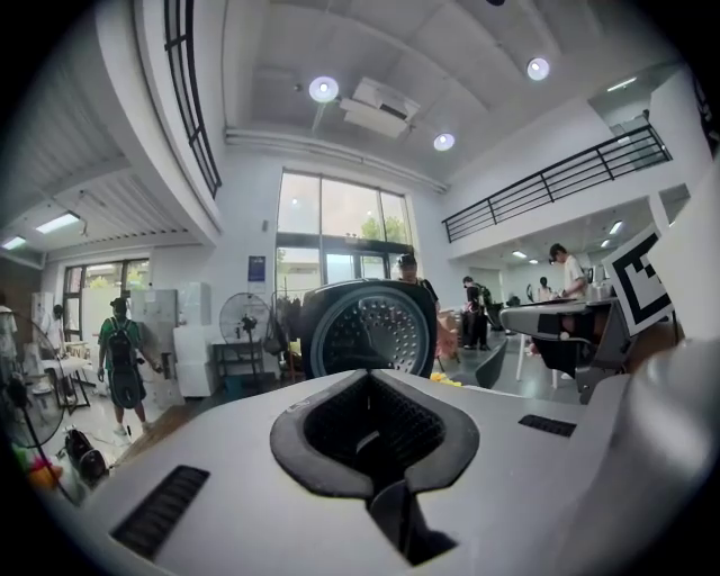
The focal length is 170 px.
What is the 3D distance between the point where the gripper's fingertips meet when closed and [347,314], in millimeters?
167

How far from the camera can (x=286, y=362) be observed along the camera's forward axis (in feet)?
8.093

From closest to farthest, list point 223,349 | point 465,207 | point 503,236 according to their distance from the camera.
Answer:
point 223,349
point 503,236
point 465,207

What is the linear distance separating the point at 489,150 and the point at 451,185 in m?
1.576

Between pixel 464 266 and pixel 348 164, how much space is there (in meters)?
4.687

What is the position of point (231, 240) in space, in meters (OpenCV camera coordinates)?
(-2.362, -0.813, 2.479)

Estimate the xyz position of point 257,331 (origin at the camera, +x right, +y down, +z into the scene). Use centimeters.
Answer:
(-173.9, 71.7, 240.7)

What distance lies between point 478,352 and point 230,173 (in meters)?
6.317

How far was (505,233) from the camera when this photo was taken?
3317mm

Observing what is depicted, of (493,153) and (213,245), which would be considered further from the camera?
(493,153)

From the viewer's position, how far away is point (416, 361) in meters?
0.323

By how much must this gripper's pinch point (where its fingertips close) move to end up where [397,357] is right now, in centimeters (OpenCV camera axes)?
(5.3, 8.3, 20.2)

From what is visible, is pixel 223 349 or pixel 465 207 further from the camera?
pixel 465 207

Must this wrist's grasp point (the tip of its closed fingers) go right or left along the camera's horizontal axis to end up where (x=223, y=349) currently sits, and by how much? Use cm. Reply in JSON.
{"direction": "left", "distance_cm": 226.3}

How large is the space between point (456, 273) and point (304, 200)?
4.720 m

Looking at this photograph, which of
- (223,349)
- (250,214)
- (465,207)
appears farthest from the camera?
(465,207)

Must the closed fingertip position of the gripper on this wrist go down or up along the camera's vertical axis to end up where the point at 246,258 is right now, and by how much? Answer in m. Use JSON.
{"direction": "up", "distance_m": 0.544}

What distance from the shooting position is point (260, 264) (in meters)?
2.676

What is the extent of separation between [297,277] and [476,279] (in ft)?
19.099

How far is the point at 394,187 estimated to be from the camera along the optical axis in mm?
4478

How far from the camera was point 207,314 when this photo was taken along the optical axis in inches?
82.35

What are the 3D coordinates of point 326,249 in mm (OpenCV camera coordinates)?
(-839, -798, 3542)

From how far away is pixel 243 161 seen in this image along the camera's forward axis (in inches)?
104.67

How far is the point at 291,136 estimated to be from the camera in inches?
106.91

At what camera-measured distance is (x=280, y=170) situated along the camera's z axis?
3.058 metres

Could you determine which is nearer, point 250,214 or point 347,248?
point 250,214

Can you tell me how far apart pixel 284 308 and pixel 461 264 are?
209.26 inches
